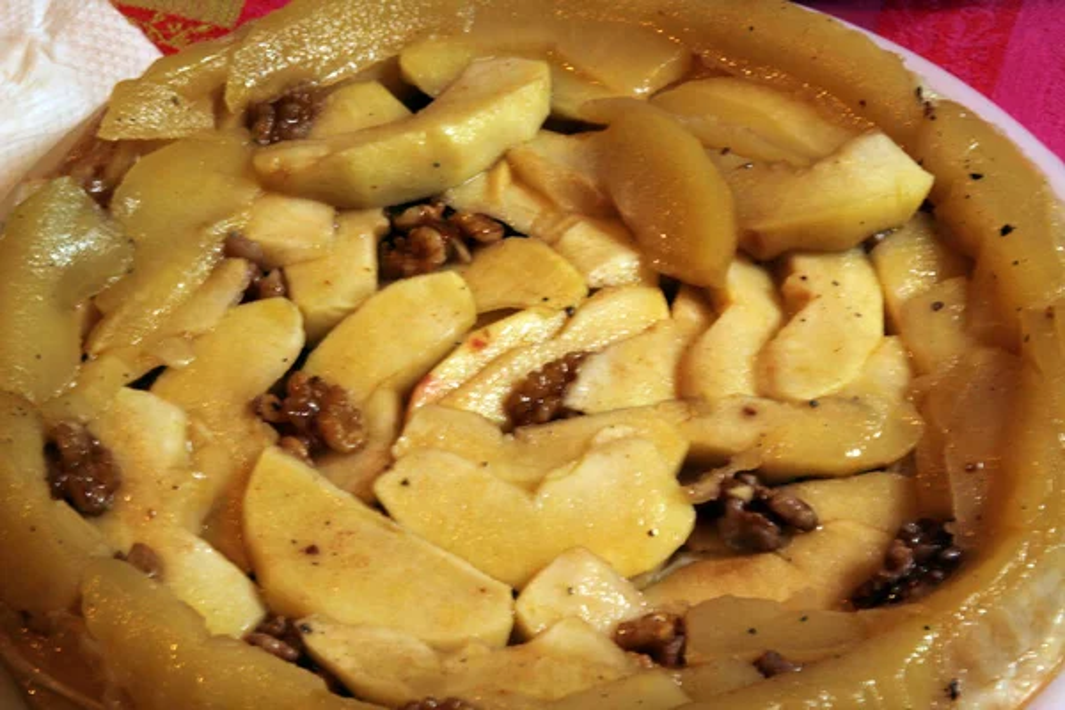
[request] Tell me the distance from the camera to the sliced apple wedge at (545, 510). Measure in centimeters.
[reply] I'd say 40 cm.
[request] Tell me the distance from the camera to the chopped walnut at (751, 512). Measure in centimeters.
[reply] I'd say 40 cm.
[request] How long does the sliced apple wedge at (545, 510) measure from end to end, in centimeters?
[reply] About 7 cm.
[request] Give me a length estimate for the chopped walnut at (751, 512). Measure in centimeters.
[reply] About 3 cm.
